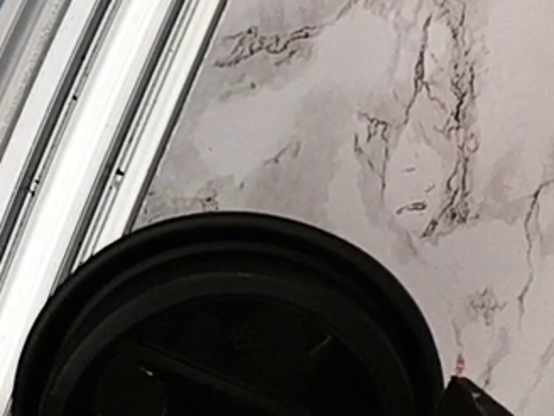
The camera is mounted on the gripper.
(1) Give the 3D distance separating the spot at pixel (299, 117) and the spot at pixel (137, 32). (Unit: meters) Leave out the unit.
Solution: 0.073
(2) Give the 3D distance separating the spot at pixel (522, 306) and the spot at pixel (311, 7). (Unit: meters) Leave out the unit.
Solution: 0.155
(3) Give the 3D distance separating the spot at pixel (34, 115) and the spot at pixel (198, 53). (Unit: meters) Leave out the unit.
Solution: 0.071
(4) So how far away from us is the spot at pixel (198, 53) in this picture, in meters? Leave out the unit.
Solution: 0.222
(5) Depth estimate for the spot at pixel (311, 7), please. (Unit: meters) Leave out the unit.
Solution: 0.226
(6) Are the camera and the spot at pixel (137, 32) separated by more than 0.14 metres? (yes/no)
Solution: yes
(7) Guess how far the spot at pixel (522, 306) is from the lens. (Unit: meters) Leave out the unit.
Solution: 0.236
